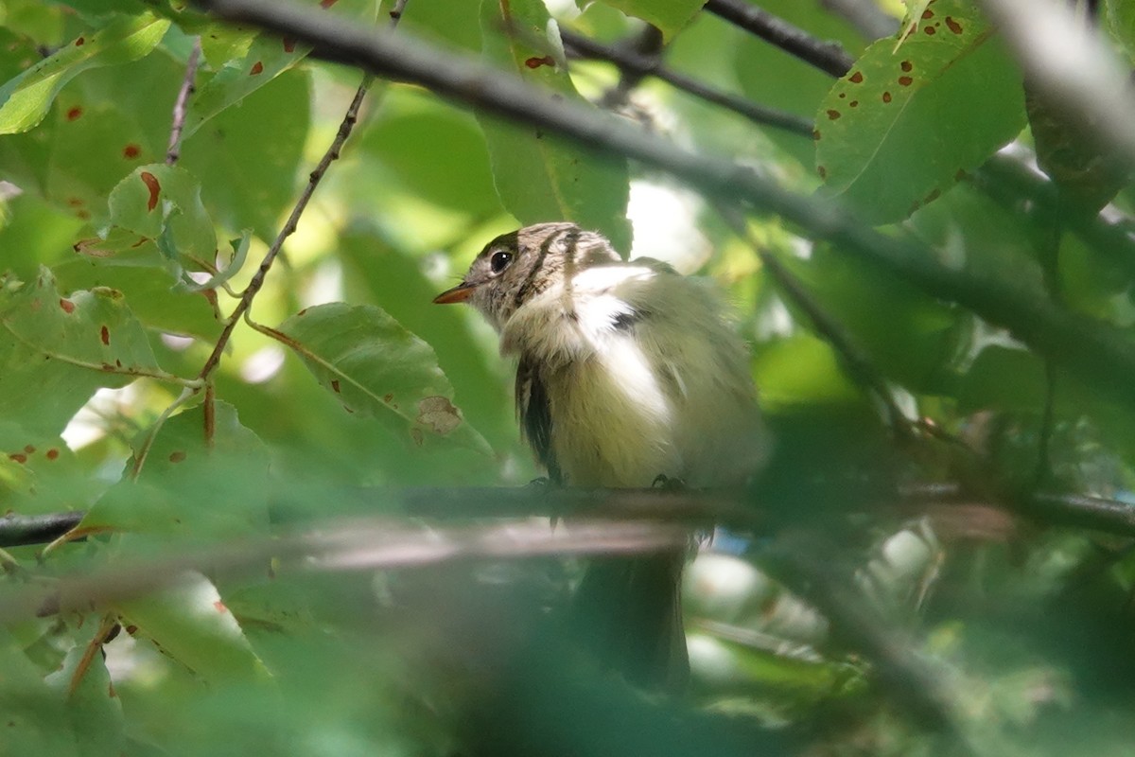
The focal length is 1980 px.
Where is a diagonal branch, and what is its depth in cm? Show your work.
Pixel: (685, 84)
Edge pixels: (560, 34), (810, 132)
Size in the image = sqrt((810 - 560)**2 + (132 - 34)**2) = 269 px
True size ~ 6.4 cm
Distance from the camera = focal length * true size / size in the image = 1980 * 6.4 / 269 = 47.1 cm
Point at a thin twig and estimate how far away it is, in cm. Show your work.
Pixel: (285, 231)
Edge pixels: (200, 378), (371, 79)
Size in the image = sqrt((371 - 200)**2 + (378 - 79)**2) = 344 px
True size ~ 5.9 cm
Distance from the camera = focal length * true size / size in the image = 1980 * 5.9 / 344 = 34.0 cm
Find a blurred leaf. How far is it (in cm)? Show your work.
Pixel: (379, 371)
Edge pixels: (300, 312), (488, 450)
Size in the image = sqrt((488 - 300)**2 + (450 - 312)**2) = 233 px
True size ~ 4.0 cm
Distance from the camera = focal length * true size / size in the image = 1980 * 4.0 / 233 = 34.0 cm
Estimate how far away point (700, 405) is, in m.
0.445
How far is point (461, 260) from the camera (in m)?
0.516
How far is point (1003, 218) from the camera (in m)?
0.233
